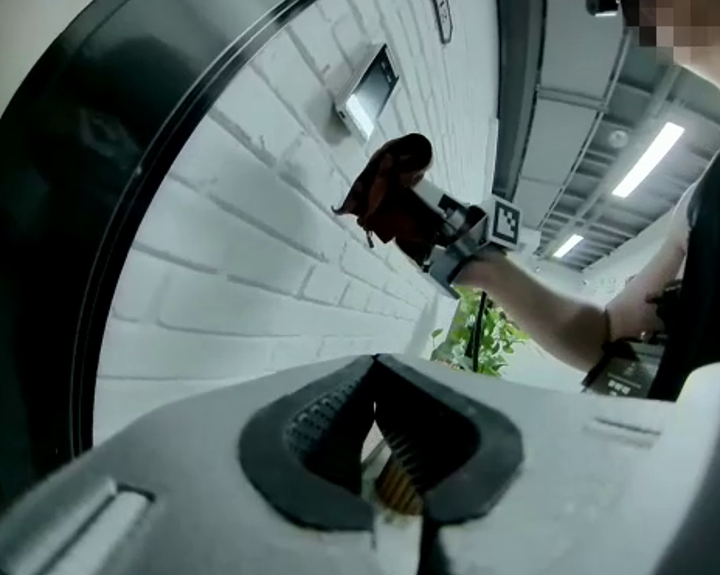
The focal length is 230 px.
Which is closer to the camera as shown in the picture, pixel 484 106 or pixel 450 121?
pixel 450 121

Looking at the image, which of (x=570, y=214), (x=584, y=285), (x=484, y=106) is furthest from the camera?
(x=584, y=285)

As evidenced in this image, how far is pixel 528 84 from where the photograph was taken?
1.374 meters

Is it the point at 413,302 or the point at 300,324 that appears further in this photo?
the point at 413,302

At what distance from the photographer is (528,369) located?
11.667 feet

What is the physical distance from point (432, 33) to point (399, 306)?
32.76 inches

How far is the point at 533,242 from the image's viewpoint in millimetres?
3272

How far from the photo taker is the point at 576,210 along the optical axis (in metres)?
2.851

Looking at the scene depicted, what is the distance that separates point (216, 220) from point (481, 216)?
304mm

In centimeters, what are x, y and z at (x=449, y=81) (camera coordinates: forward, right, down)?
(53.0, 27.8, -64.4)

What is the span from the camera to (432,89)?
460mm

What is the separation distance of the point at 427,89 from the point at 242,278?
59.6cm

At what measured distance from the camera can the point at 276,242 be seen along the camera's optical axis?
0.918 feet

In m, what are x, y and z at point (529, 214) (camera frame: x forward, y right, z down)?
(3.027, 2.681, -1.073)

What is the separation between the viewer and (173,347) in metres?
0.210

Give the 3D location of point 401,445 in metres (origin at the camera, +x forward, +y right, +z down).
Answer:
(0.094, 0.017, 0.069)

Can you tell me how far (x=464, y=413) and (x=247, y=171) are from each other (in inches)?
10.14

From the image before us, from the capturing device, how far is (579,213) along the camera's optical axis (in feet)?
9.245

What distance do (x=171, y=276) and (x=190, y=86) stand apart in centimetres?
16.0

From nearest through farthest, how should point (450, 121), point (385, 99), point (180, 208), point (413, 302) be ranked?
1. point (180, 208)
2. point (385, 99)
3. point (450, 121)
4. point (413, 302)

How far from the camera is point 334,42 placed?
0.663ft

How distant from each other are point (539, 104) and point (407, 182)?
8.051ft

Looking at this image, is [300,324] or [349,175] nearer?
[349,175]
